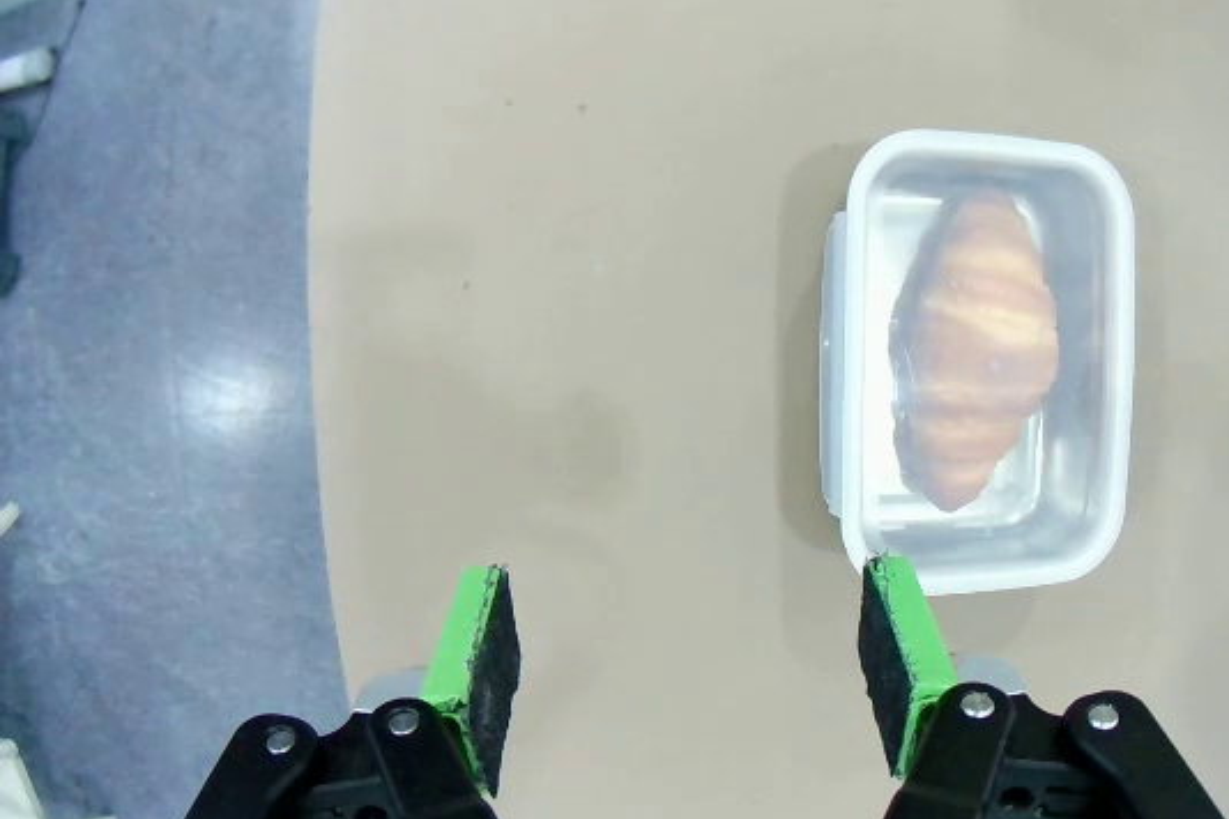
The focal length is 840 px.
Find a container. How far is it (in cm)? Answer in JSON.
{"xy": [1046, 518], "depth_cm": 39.6}
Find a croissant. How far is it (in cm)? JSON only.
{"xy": [974, 334], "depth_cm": 38.0}
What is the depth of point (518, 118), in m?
0.357
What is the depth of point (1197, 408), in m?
0.414
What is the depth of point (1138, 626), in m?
0.420
